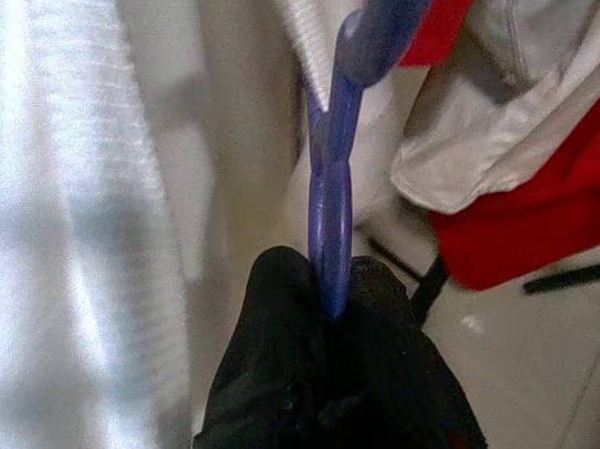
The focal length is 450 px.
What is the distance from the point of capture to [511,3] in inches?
14.16

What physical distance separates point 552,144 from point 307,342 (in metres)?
0.437

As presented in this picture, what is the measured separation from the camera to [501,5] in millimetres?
366

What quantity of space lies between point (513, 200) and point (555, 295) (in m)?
0.549

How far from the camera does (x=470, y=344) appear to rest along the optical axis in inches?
35.05

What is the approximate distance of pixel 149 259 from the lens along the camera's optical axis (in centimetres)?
7.1

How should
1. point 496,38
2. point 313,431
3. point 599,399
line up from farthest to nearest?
1. point 599,399
2. point 496,38
3. point 313,431

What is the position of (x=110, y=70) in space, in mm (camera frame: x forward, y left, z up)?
(70, 30, 25)

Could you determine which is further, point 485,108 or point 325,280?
point 485,108

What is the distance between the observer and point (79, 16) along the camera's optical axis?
0.226ft

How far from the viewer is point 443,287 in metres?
0.854

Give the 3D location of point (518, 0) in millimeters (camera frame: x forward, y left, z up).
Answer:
(354, -169, 173)

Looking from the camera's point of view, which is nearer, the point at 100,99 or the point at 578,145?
the point at 100,99

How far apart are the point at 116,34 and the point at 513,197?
21.19 inches

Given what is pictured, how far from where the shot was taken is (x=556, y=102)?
0.340 metres

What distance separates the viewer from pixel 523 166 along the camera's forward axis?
0.456m

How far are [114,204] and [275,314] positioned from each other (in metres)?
0.030
